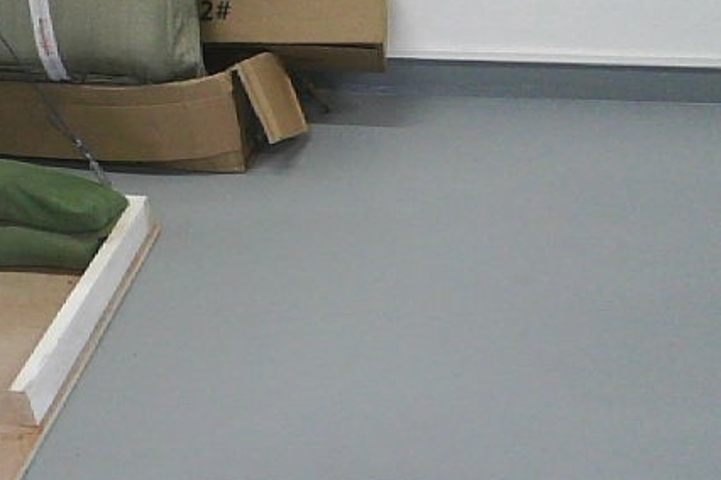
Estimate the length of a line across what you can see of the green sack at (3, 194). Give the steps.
True span ≈ 13.0 cm
Edges: (1, 220), (6, 160)
Span in pixels = sqrt((6 - 1)^2 + (220 - 160)^2) = 60 px
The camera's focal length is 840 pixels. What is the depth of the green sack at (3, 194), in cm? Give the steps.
Distance = focal length * true span / span in pixels = 840 * 13.0 / 60 = 182.0 cm
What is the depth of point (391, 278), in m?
1.767
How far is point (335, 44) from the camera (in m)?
2.169
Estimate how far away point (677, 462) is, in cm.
133.2
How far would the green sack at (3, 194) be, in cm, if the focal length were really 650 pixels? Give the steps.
Distance = focal length * true span / span in pixels = 650 * 13.0 / 60 = 140.8 cm
